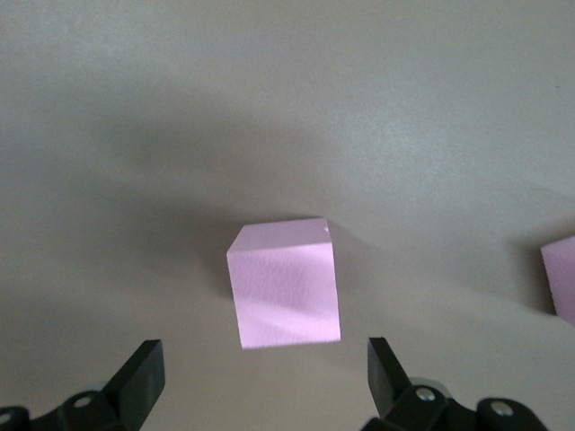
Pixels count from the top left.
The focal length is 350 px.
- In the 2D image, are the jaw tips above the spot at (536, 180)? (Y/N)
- N.
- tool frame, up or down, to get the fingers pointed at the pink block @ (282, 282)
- Up.
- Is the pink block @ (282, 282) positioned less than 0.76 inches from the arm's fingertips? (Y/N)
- N.
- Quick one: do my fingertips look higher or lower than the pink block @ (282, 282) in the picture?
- Lower.
